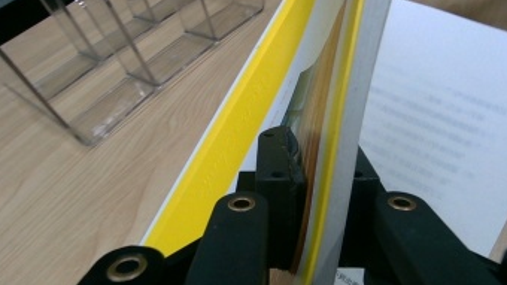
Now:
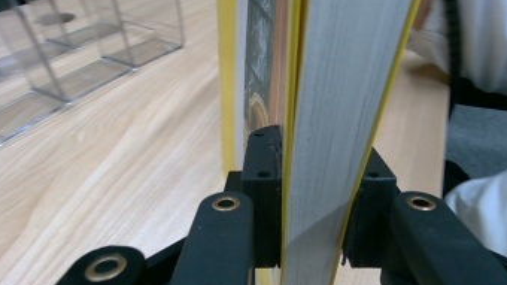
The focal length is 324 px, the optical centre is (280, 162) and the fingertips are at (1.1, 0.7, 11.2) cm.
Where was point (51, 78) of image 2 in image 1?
[140, 61]
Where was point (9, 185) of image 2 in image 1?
[118, 176]
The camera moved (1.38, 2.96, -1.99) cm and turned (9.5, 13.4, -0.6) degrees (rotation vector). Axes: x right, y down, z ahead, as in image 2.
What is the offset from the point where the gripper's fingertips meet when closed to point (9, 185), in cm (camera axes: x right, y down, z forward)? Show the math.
Match in image 1: (118, 176)
Lens distortion: small
Corrected for the turn = (118, 176) rotated by (-9.5, -13.4, 0.6) degrees = (2, 236)
Shift in y = 236 - 185 = 51 px
Pixels from centre = 236 - 162 = 74 px
Depth = (focal length · move down - pixels from centre · move ahead) / shift = (324 · 2.96 - 74 · (-1.99)) / 51 = (959.04 - (-147.26)) / 51 = 1106.3 / 51 = 21.7 cm
Right of the camera ≈ -18.3 cm
Down from the camera ≈ 1.6 cm
From the fingertips = (right, down, depth) - fingertips = (-18.3, 1.6, 21.7) - (1.1, 0.7, 11.2) = (-19.4, 0.9, 10.5) cm
Between the fingers? no
